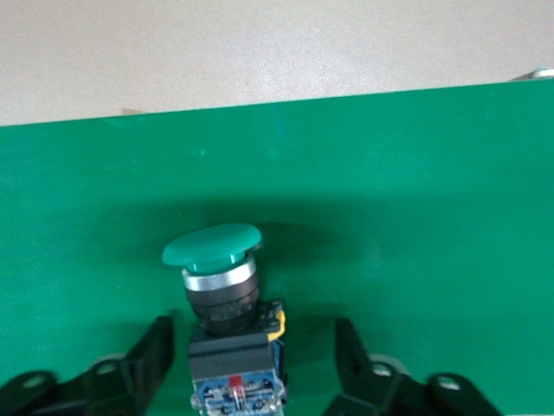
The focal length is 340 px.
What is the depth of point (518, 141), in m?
0.14
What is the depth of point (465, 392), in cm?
9.7
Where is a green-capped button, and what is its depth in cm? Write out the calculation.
Location: (210, 250)
Opposite edges: (163, 261), (260, 240)
Size in the image = sqrt((260 - 163)^2 + (261 - 240)^2) = 99 px
Actual size: about 4.0 cm
Distance from the camera = focal length * actual size / size in the image = 340 * 4.0 / 99 = 13.7 cm
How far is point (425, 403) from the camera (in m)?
0.10
